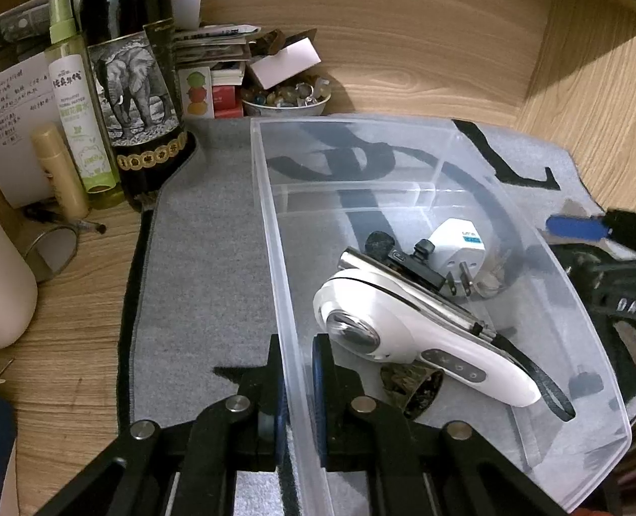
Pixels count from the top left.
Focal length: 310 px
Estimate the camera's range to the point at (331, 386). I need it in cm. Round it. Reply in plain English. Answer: The distance between the lens and the point at (331, 386) is 9 cm.
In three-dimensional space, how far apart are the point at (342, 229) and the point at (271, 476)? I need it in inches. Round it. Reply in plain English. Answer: The distance from the point at (342, 229) to the point at (271, 476) is 7 in.
